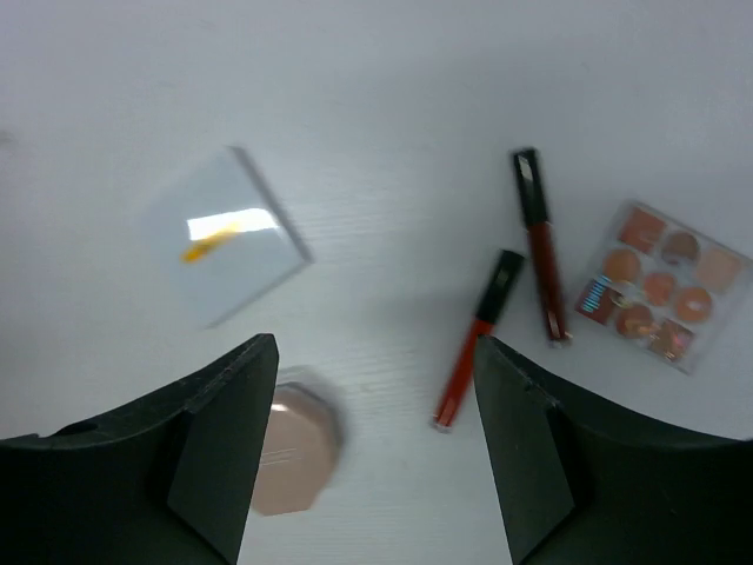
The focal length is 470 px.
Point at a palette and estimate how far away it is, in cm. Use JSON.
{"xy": [661, 286], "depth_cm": 23.4}
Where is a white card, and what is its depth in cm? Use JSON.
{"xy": [224, 250], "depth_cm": 25.3}
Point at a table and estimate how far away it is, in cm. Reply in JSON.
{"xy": [353, 94], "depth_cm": 24.5}
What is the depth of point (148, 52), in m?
0.25
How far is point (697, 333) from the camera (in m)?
0.24
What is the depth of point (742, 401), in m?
0.24
